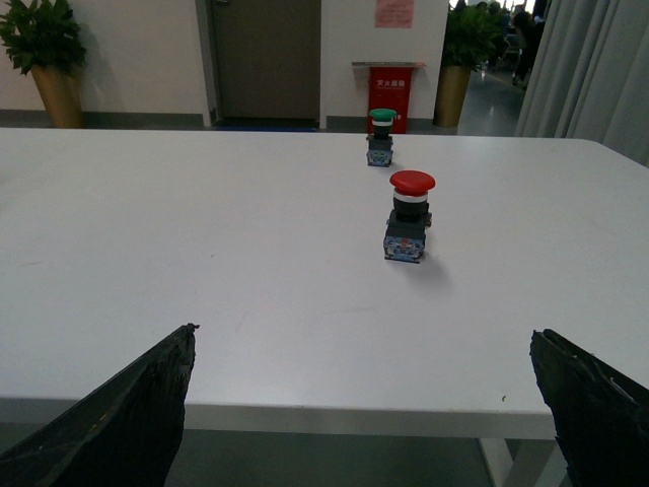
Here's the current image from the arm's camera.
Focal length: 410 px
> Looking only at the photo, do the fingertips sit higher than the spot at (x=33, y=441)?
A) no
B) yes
B)
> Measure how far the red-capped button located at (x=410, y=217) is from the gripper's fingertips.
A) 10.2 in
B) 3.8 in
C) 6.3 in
A)
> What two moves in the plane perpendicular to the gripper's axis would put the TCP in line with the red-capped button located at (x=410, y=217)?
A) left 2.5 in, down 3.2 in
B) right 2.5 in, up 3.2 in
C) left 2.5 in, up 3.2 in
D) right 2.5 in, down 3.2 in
D)
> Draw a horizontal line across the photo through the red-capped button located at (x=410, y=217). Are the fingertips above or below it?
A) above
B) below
B)
